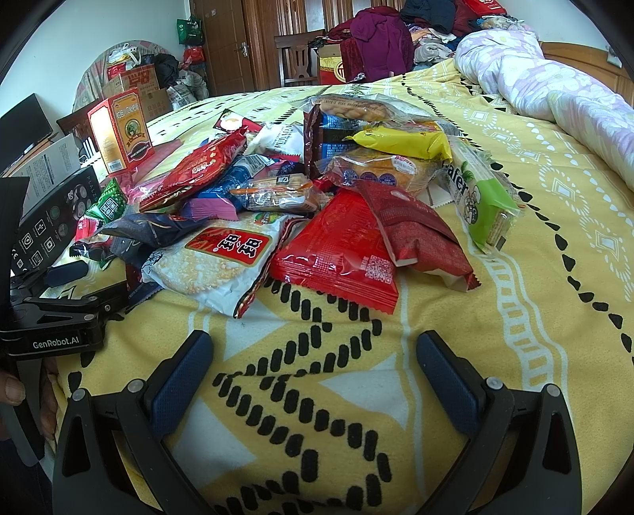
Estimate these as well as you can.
Looking at this photo, what's the depth of the red packet @ (337, 254)? Report lengths in cm.
Answer: 11.8 centimetres.
Depth check: which is nearer the camera, the spot at (369, 317) or the spot at (437, 170)?
Answer: The spot at (369, 317).
What is the true 3D distance from the red packet @ (337, 254) to the spot at (333, 273)? Report lengths in cm.
Answer: 1.1 centimetres.
I need to know: is the spot at (491, 361) over 4 centimetres from the camera? Reply YES or NO.
Answer: YES.
Please compute the straight-line distance between the spot at (434, 338) and the spot at (369, 317). Report lengths in cm.
Answer: 3.0 centimetres.
